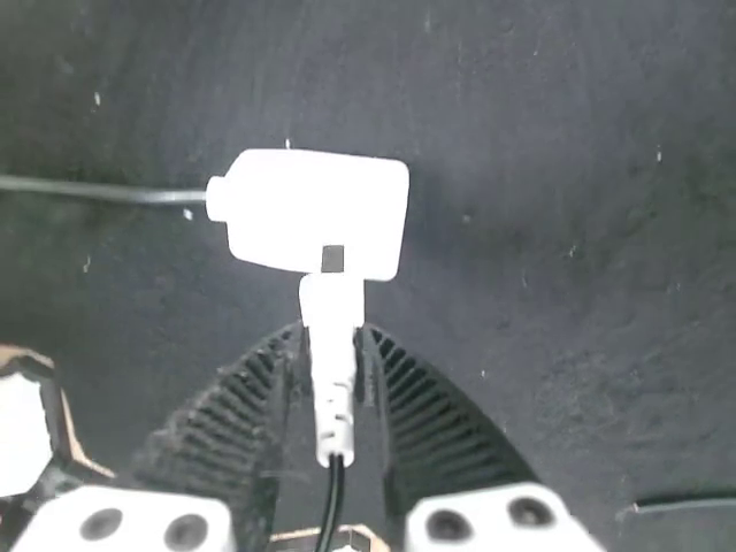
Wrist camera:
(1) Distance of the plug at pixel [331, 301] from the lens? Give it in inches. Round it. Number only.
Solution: 5
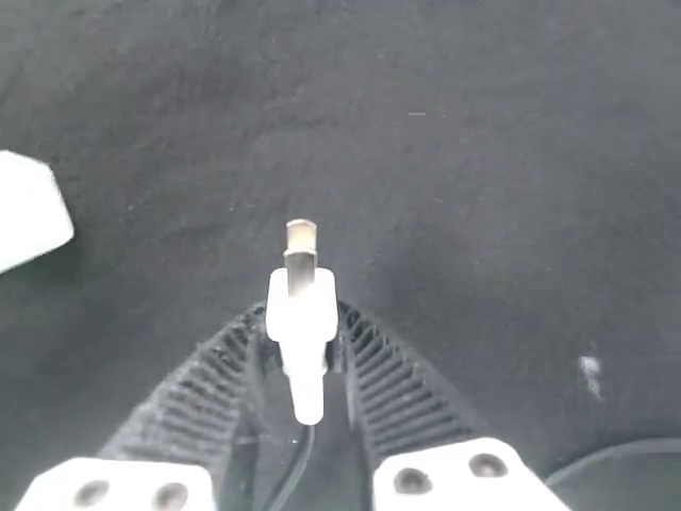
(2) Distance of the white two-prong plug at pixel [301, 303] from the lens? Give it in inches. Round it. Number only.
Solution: 4
